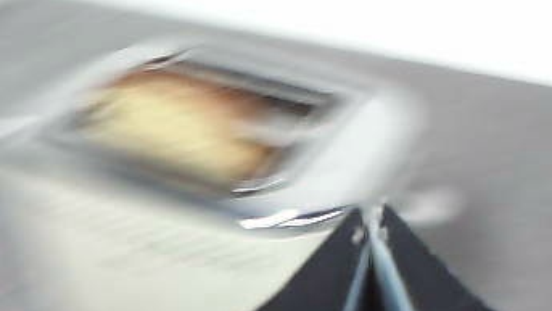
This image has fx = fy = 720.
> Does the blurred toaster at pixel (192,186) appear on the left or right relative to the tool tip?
left
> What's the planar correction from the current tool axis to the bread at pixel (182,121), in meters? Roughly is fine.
left by 0.12 m; down by 0.12 m
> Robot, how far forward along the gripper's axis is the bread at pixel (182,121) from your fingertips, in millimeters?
approximately 320 mm
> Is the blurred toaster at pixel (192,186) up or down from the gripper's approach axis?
down
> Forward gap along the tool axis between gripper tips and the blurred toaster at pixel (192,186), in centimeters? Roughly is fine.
approximately 26 cm
